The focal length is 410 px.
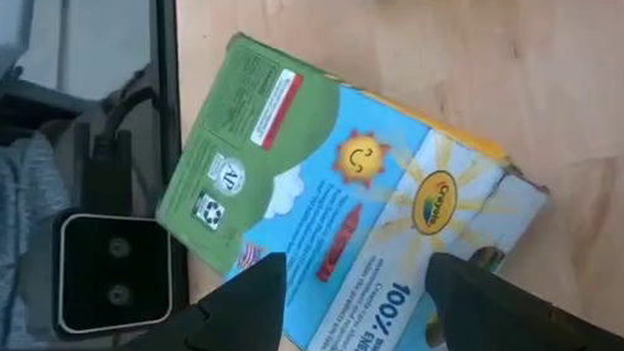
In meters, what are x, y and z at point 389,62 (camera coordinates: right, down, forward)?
(0.024, -0.035, 0.129)

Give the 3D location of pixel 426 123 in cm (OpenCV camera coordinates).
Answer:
(2.6, -1.2, 9.3)

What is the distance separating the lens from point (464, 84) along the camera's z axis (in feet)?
0.382

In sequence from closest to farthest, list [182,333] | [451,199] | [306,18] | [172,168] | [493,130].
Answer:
[182,333] < [451,199] < [493,130] < [306,18] < [172,168]

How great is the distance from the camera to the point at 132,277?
16.0cm

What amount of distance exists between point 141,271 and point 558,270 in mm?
144

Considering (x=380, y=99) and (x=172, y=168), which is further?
(x=172, y=168)

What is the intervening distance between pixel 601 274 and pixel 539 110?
0.043 metres

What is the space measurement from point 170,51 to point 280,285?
0.136 meters

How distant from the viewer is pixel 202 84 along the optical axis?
17.3 centimetres

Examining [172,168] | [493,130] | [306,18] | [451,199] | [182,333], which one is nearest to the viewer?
[182,333]

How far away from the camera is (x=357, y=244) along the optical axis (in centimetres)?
9.9

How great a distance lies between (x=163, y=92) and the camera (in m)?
0.188

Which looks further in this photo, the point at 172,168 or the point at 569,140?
the point at 172,168

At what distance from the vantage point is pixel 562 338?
0.197 feet

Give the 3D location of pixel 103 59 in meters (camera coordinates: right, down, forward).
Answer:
(-0.102, -0.057, 0.209)

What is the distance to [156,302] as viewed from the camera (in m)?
0.164

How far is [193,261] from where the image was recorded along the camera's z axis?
0.169 meters

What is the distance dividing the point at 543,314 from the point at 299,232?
0.059m

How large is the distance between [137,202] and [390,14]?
124mm

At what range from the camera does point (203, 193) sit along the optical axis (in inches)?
5.00

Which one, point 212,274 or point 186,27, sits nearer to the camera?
point 212,274

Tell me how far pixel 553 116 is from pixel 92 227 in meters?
0.154
